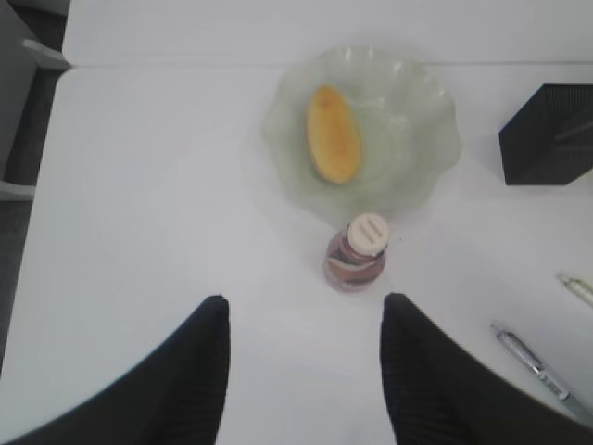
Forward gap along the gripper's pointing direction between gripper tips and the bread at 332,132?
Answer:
38.8 cm.
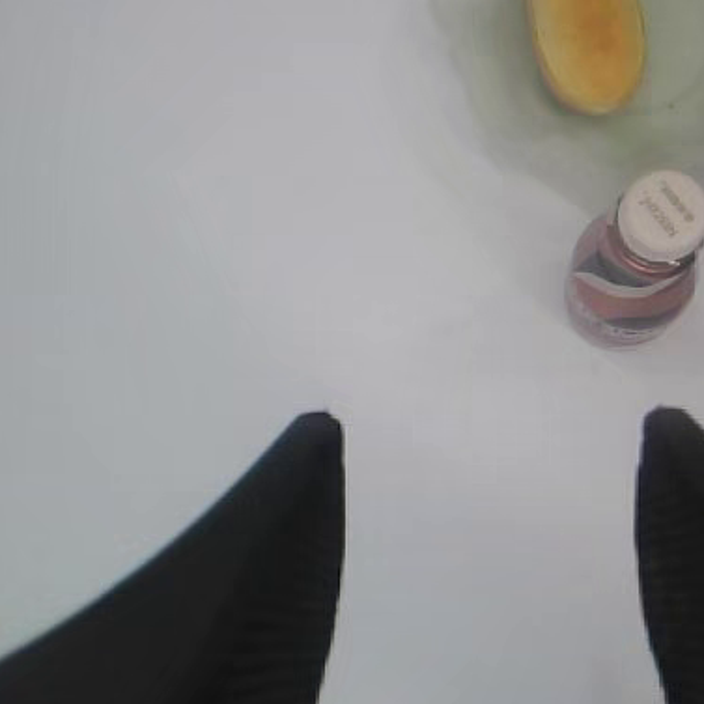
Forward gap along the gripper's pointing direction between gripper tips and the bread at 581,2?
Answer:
37.6 cm.
